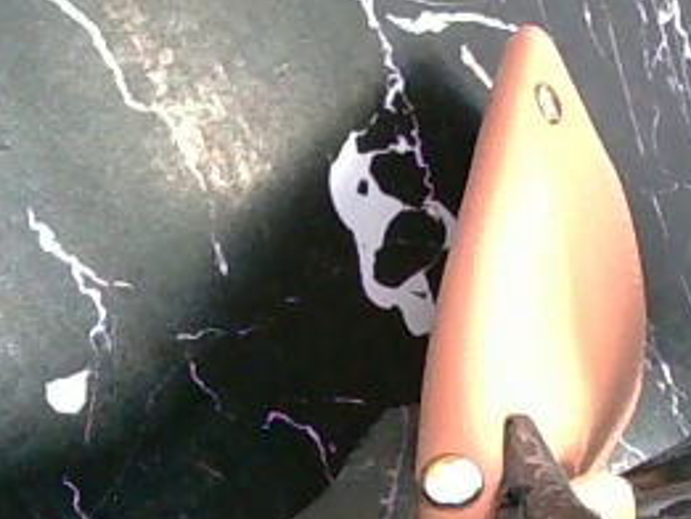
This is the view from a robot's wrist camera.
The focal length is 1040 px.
Tell me the distance between point (284,64) and point (46,75). Give it in cm. Roughly is fine. Return JSON.
=> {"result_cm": 4}
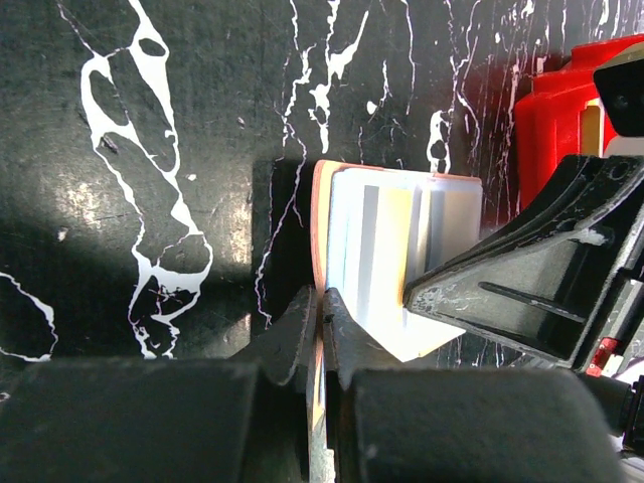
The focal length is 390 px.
Tell me the distance between point (468,342) and point (397,16). Give it in cm. Roughly is fine. Return JSON.
=> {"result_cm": 22}
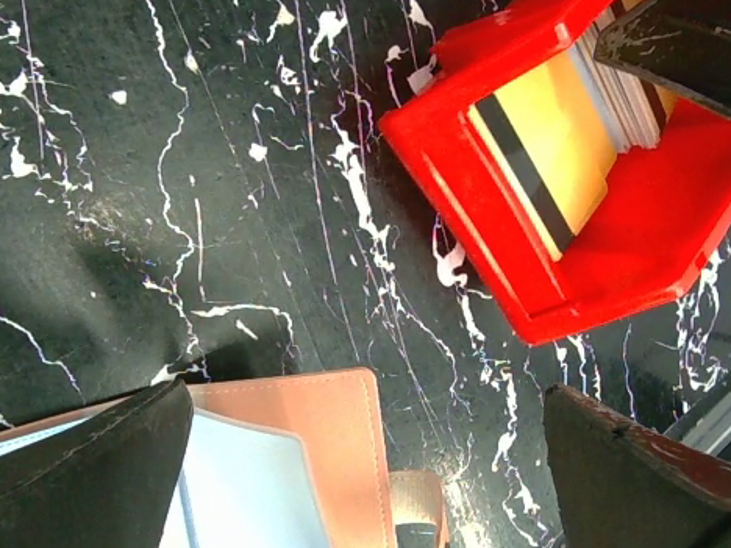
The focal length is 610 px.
Tell me the distance between point (464,241) and point (260,295). Give it in cm. Roughly is fine. Return JSON.
=> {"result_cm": 8}
